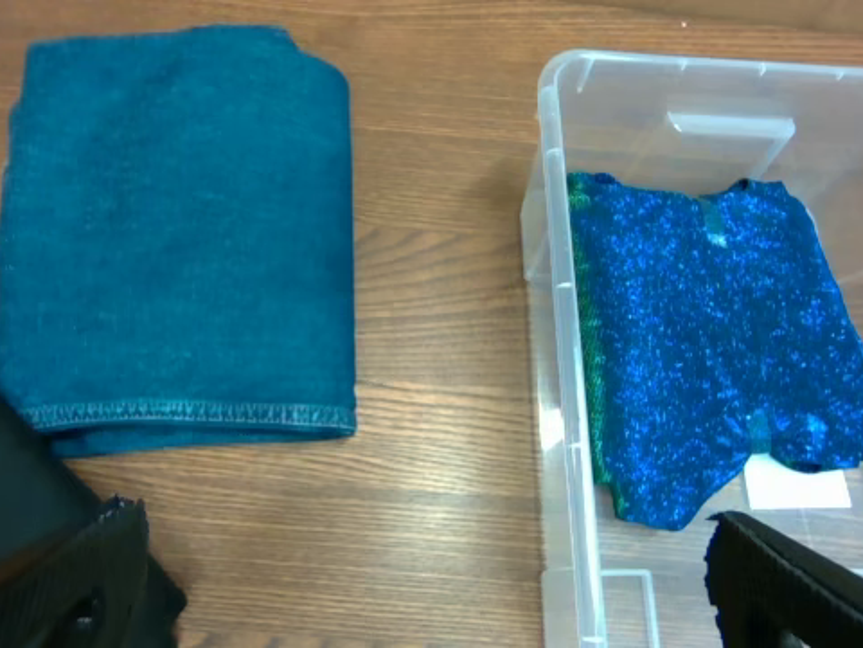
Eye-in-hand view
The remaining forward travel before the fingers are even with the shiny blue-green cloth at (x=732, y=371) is 25 centimeters.
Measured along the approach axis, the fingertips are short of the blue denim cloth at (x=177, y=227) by 29 centimeters.
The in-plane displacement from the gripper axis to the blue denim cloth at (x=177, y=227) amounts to 16 centimeters left and 3 centimeters down.
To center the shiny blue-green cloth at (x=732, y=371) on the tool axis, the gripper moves 20 centimeters right and 12 centimeters down.
